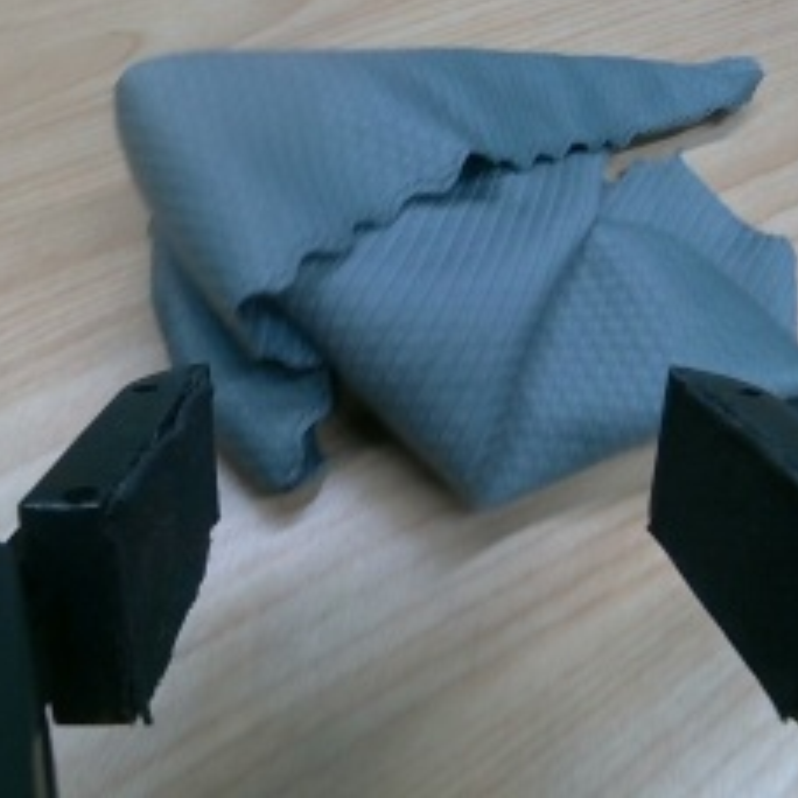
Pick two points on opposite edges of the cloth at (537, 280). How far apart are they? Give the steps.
Actual size ≈ 13.8 cm
Endpoints: (152, 280), (796, 280)
Apparent size = 796 - 152 = 644 px
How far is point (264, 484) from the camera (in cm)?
13.2
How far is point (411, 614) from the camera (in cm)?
12.4
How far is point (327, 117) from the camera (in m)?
0.131
